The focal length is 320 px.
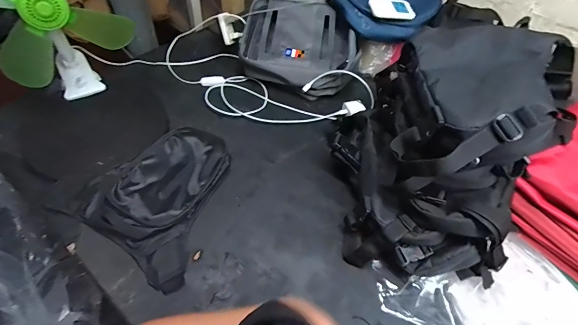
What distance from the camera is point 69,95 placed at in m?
0.722

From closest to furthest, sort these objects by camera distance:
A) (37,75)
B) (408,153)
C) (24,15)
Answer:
1. (408,153)
2. (24,15)
3. (37,75)

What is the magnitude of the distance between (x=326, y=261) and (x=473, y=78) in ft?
1.232

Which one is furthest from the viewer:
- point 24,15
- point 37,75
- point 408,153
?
point 37,75

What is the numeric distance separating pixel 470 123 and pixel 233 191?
16.77 inches

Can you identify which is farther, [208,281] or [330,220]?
[330,220]

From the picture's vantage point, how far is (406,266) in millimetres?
522

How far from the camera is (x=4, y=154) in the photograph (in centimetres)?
66.2

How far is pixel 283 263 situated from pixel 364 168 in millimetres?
228

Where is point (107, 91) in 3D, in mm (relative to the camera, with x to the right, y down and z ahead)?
(-419, -164, 749)

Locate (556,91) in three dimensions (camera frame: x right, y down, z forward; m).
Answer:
(0.462, -0.123, 0.559)

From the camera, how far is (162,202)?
23.24 inches

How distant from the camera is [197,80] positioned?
33.16 inches

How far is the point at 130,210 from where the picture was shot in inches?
22.43

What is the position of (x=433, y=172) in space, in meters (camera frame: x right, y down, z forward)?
(0.186, 0.013, 0.415)

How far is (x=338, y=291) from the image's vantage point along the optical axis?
0.539 m

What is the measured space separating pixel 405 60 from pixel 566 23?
28.17 inches

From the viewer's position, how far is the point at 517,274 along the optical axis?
56.3 cm

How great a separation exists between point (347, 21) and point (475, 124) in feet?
1.705

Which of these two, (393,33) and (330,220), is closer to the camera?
(330,220)

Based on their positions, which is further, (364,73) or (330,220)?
(364,73)

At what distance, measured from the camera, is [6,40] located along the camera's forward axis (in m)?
0.603

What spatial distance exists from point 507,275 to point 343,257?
0.929 feet
